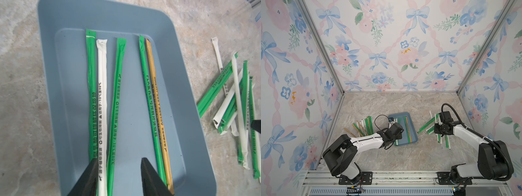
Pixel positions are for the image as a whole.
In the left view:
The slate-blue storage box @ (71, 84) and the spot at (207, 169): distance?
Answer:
217 mm
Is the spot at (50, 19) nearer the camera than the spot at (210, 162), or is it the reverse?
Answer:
The spot at (50, 19)
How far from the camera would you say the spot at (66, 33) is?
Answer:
142 mm
